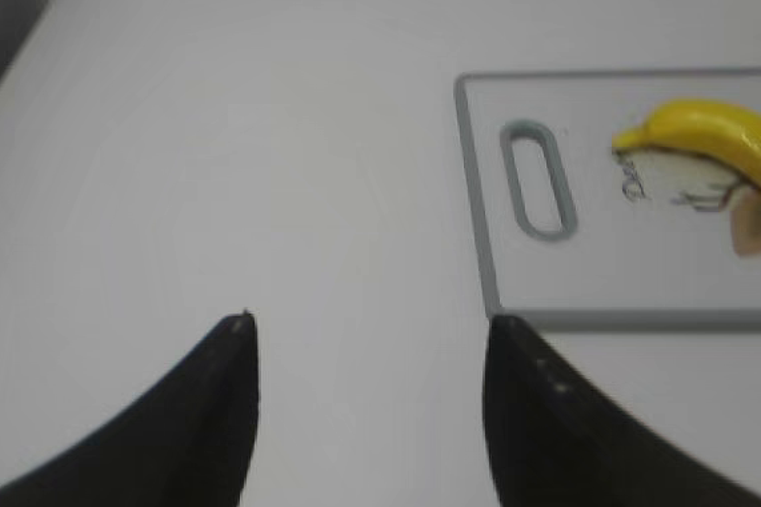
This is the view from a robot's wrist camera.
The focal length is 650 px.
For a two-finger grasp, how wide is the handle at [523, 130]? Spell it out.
Thirty-nine millimetres.

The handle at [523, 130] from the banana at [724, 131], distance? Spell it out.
One hundred thirty-two millimetres.

